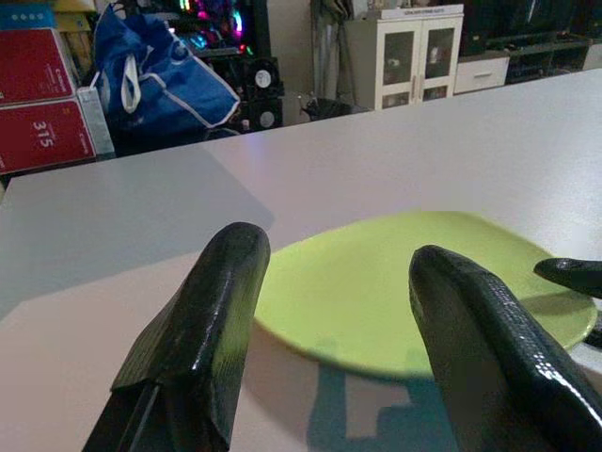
[request] How far does the surface at (x=353, y=410) sit from the surface at (x=58, y=255)? Report lengths in centimetres.
[reply] around 33.1 centimetres
[request] How far does the surface at (x=279, y=435) sit from the surface at (x=168, y=31)? Report lengths in centimetres.
[reply] around 84.2 centimetres
[request] How far does the surface at (x=356, y=199) sit from the surface at (x=94, y=61)? Report lengths in centimetres.
[reply] around 64.3 centimetres
[request] Depth estimate for the surface at (x=279, y=435), please. Report lengths in centimetres.
[reply] around 19.9 centimetres
[request] Checking: how far is the surface at (x=168, y=31) from my camera right now? Report lengths in centimetres.
[reply] around 80.1 centimetres
[request] Between the surface at (x=353, y=410) and the surface at (x=356, y=199), which is at greater depth?
[reply] the surface at (x=356, y=199)
[request] If I'm looking through this camera, how far away is the surface at (x=58, y=255)? Report lengths in centimetres.
[reply] around 38.2 centimetres
[request] Is the surface at (x=125, y=288) nearer than 20 centimetres to the camera or not? (yes/no)
[reply] no
